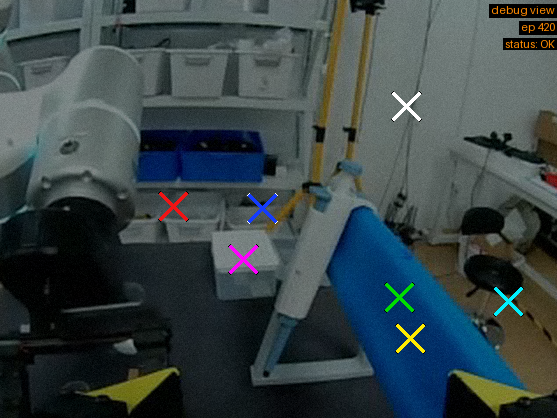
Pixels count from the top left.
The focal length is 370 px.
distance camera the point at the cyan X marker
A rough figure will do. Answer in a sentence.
The distance between the camera and the point at the cyan X marker comes out to 2.0 meters.

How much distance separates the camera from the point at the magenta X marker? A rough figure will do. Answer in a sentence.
The range from the camera to the point at the magenta X marker is 0.6 meters.

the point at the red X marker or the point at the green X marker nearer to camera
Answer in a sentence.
When the point at the red X marker and the point at the green X marker are compared by distance to the camera, the closer is the point at the green X marker.

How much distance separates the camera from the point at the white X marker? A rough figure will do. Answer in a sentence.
Judging by eye, the point at the white X marker is 2.5 meters from the camera.

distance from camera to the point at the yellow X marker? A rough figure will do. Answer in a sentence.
Looking through the camera, the point at the yellow X marker is about 0.2 meters away.

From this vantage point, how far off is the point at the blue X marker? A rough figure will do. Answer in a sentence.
The camera depth at the point at the blue X marker is 2.2 meters.

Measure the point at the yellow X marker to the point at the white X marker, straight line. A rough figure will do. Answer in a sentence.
Going straight from the point at the yellow X marker to the point at the white X marker covers 2.5 meters.

